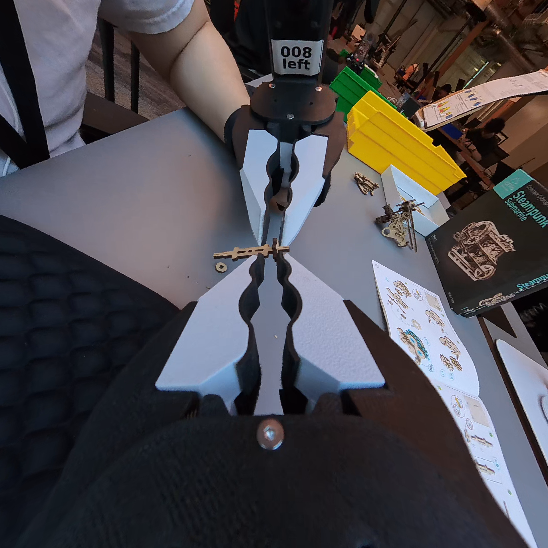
Do you think the open instruction booklet at column 415, row 326 or the spot at pixel column 173, row 176 is closer to the camera?
Pretty sure it's the spot at pixel column 173, row 176.
What distance is the dark kit box at column 489, row 252 from the camera at (centimeters)?
Looks like 35.4 cm.
How much distance separates the camera from the white tray at column 415, row 192 (centimeters)?
The white tray at column 415, row 192 sits about 60.8 cm away.
By what amount is the spot at pixel column 402, row 66 deeper than the loose wooden washer at column 221, row 267 (centimeters)?
It's 467.2 cm farther away.
Tell me the distance between the camera and the spot at pixel column 242, row 310. In centimeters, please.
About 9.1 cm.
